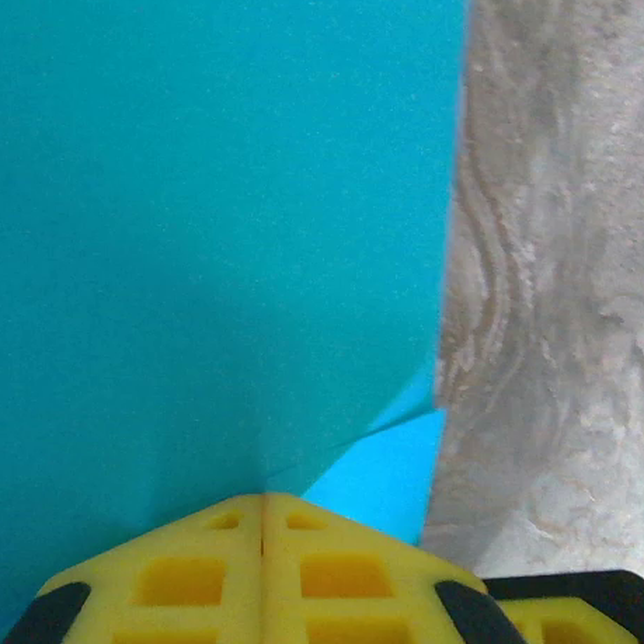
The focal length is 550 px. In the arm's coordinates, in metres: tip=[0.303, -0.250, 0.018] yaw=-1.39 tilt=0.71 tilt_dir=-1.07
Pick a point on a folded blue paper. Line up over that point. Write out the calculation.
Folded blue paper: at (118, 235)
Spot straight below the gripper: (253, 522)
Error right in the picture ≈ -0.022 m
Error up in the picture ≈ 0.050 m
Picture right, in the arm's axes = (cos(yaw), sin(yaw)) = (cos(-1.39), sin(-1.39)) = (0.180, -0.984)
Picture up, in the arm's axes = (-sin(yaw), cos(yaw)) = (0.984, 0.180)
Move = error right · picture right + error up · picture up = -0.022 · (0.180, -0.984) + 0.050 · (0.984, 0.180) = (0.045, 0.031) m
New position = tip + move = (0.303, -0.250) + (0.045, 0.031) = (0.348, -0.219) m
Distance to move = √(0.045² + 0.031²) = 0.055 m
Lined up already (within 0.02 m)? 0.055 ≥ 0.02, so no
